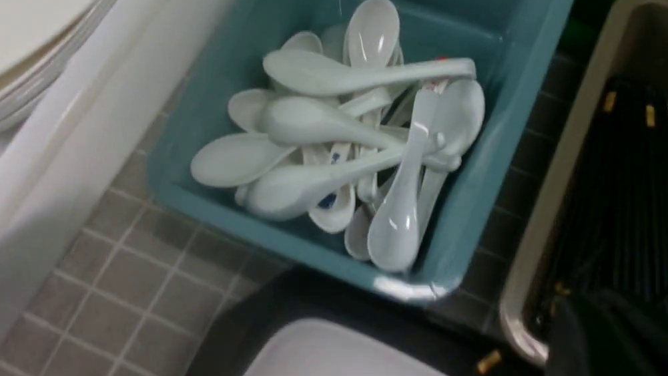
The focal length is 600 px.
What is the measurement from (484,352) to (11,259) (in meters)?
0.33

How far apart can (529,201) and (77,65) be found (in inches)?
13.22

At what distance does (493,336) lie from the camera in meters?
0.44

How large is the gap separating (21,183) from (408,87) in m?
0.26

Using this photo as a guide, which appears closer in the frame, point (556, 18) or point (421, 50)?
point (556, 18)

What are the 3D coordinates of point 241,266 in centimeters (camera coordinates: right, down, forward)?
(-7.2, 6.1, 47.8)

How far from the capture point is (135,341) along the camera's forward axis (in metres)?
0.47

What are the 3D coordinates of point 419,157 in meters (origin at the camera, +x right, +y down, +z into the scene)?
(0.062, -0.022, 0.439)

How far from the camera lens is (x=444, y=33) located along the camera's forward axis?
0.52m

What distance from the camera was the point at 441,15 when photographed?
0.52 metres

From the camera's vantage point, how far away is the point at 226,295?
0.47 meters

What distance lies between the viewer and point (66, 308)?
1.564 feet

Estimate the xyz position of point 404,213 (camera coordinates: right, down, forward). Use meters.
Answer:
(0.051, 0.018, 0.436)

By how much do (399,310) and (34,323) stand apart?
27.5cm

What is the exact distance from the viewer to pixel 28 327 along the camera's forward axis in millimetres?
475

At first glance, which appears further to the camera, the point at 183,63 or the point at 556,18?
the point at 183,63

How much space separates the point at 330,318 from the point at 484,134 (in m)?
0.18

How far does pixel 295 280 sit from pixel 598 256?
230 mm

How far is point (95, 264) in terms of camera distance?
1.589 feet

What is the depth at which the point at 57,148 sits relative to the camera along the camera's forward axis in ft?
1.23

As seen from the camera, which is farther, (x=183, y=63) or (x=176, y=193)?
(x=183, y=63)
